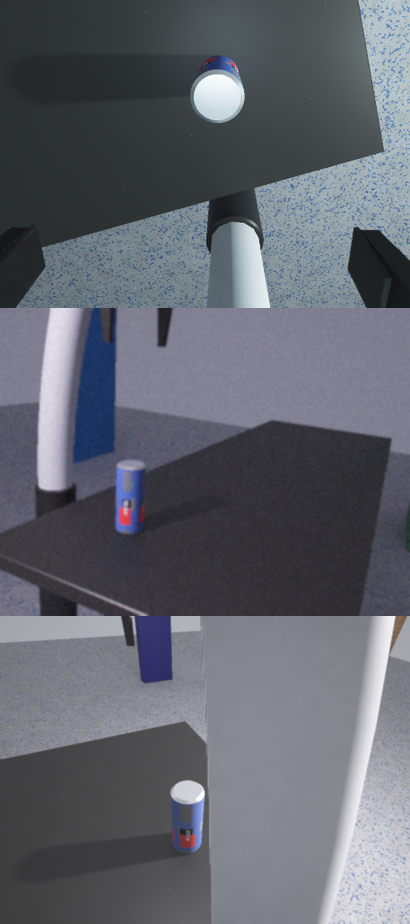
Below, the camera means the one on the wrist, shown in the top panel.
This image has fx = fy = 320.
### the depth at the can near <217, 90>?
Close to 30cm.

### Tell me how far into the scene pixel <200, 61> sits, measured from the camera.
Somewhere near 42cm.

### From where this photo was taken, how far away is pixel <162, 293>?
145cm, roughly.

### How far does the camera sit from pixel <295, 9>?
Looks like 39cm.

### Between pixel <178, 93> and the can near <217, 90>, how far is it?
About 15cm.

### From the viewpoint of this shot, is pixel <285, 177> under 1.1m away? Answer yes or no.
yes

